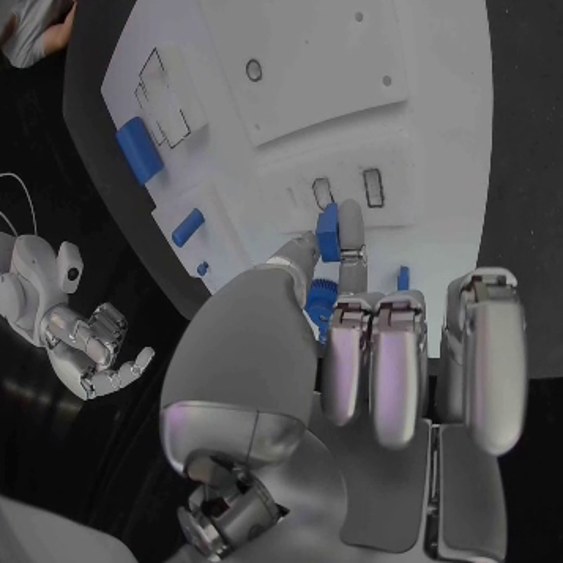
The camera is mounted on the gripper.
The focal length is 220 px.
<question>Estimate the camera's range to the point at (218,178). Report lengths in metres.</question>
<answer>Close to 0.192 metres.</answer>
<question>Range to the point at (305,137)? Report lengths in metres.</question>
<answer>0.129 metres from the camera.</answer>
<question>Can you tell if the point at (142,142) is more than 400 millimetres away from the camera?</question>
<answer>No</answer>
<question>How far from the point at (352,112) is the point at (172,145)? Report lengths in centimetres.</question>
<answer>Around 15.3 centimetres, point to point.</answer>
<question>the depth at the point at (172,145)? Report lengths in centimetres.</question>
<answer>I'd estimate 16.6 centimetres.</answer>
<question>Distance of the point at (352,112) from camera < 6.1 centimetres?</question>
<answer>No</answer>
